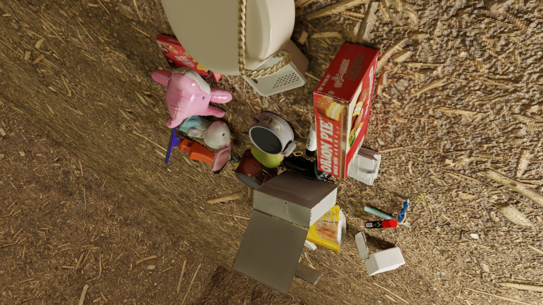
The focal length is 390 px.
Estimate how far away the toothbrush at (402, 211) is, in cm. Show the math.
Edges: (406, 198), (398, 224)
Actual size across the line of sight ≈ 6.6 cm
Apparent size = sqrt((406 - 398)^2 + (224 - 198)^2) = 27 px
Depth = focal length * actual size / apparent size = 390 * 6.6 / 27 = 95.3 cm
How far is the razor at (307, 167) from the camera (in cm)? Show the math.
Edges: (284, 166), (331, 175)
Actual size across the line of sight ≈ 11.8 cm
Apparent size = sqrt((331 - 284)^2 + (175 - 166)^2) = 48 px
Depth = focal length * actual size / apparent size = 390 * 11.8 / 48 = 95.9 cm
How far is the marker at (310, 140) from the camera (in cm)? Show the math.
Edges: (314, 123), (310, 156)
Actual size across the line of sight ≈ 7.6 cm
Apparent size = sqrt((314 - 310)^2 + (156 - 123)^2) = 33 px
Depth = focal length * actual size / apparent size = 390 * 7.6 / 33 = 89.8 cm
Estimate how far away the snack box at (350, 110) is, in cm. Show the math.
Edges: (350, 43), (330, 175)
Actual size across the line of sight ≈ 22.7 cm
Apparent size = sqrt((350 - 330)^2 + (175 - 43)^2) = 134 px
Depth = focal length * actual size / apparent size = 390 * 22.7 / 134 = 66.1 cm
